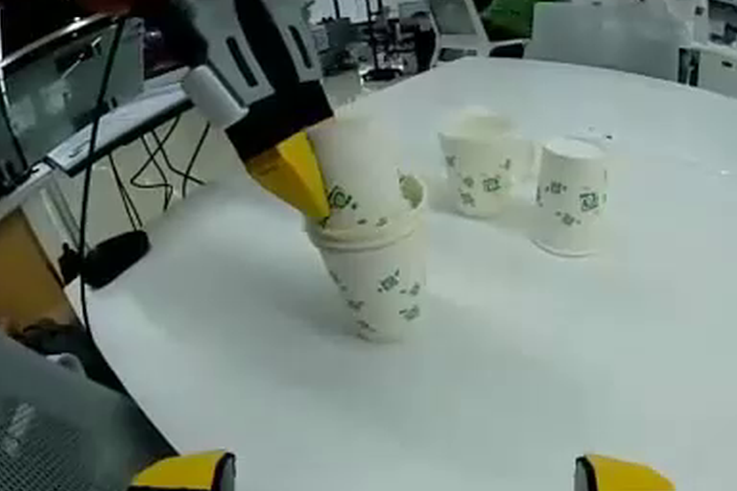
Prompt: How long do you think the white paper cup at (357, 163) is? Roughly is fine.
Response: Approximately 2 inches.

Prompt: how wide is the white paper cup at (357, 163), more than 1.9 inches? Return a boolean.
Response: False

